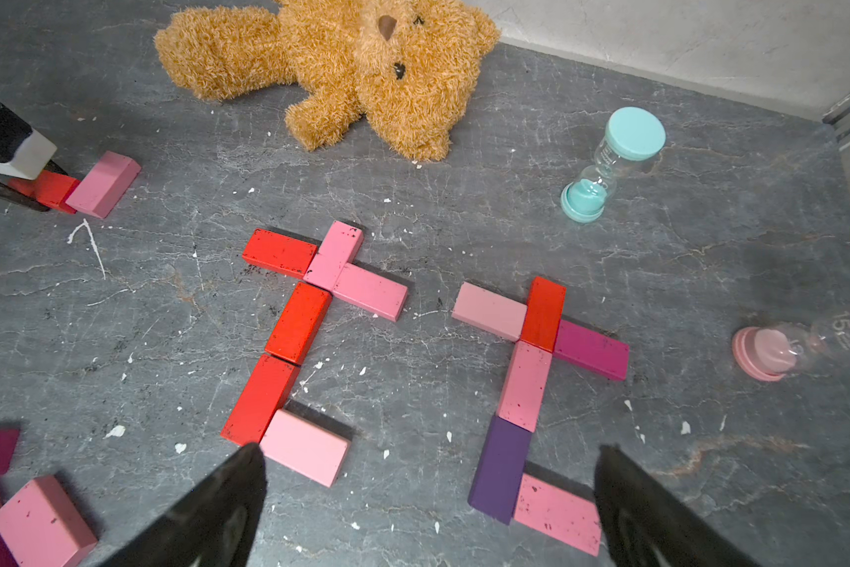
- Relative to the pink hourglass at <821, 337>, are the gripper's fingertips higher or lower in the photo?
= lower
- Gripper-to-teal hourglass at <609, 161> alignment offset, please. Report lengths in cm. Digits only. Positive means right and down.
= 14.2, -4.0
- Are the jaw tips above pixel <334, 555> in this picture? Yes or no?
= yes
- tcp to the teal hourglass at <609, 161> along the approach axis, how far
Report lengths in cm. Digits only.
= 22.2
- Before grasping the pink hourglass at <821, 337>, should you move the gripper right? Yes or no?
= yes
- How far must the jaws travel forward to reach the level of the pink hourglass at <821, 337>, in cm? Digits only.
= 13.3
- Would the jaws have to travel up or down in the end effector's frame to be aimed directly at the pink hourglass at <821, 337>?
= down
